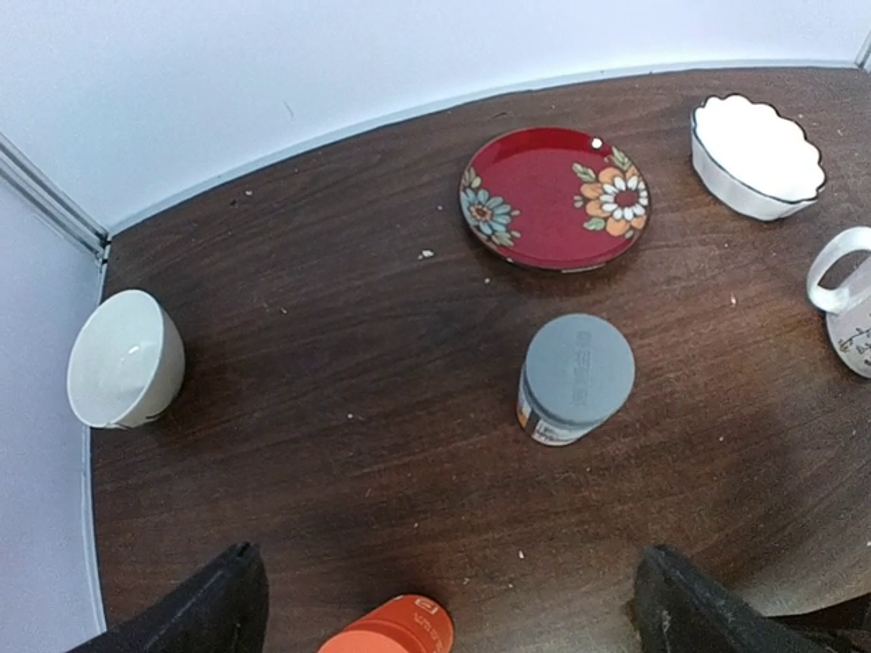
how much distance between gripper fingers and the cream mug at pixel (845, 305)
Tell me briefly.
359 millimetres in a straight line.
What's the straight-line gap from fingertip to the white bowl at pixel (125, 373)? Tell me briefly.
379 millimetres, roughly.
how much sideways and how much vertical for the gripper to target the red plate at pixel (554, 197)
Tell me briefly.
Just 85 millimetres right and 45 millimetres up.
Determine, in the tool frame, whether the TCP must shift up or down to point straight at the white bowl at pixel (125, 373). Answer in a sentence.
Move the gripper down.
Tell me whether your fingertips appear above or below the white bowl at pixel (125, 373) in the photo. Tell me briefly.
The fingertips appear below the white bowl at pixel (125, 373) in the photo.
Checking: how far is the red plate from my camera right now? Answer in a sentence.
I'd say 365 millimetres.
